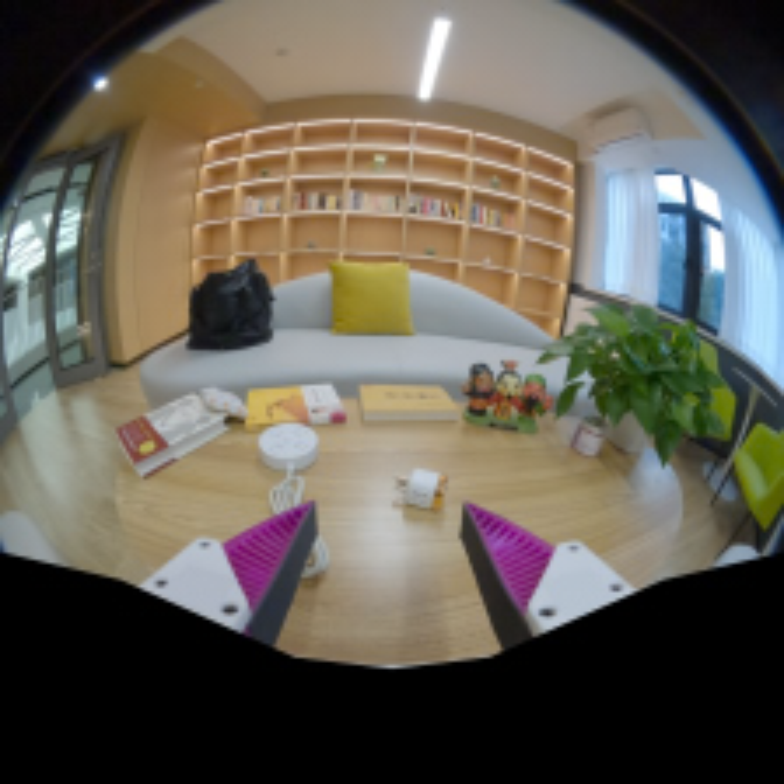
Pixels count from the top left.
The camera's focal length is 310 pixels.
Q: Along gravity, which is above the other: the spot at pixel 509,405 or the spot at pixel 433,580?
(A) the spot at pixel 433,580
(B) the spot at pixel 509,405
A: (B)
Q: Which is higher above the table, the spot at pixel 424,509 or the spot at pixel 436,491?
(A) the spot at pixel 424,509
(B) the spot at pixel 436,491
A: (B)
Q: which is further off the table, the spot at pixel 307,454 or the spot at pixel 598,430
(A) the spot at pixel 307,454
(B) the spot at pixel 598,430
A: (B)
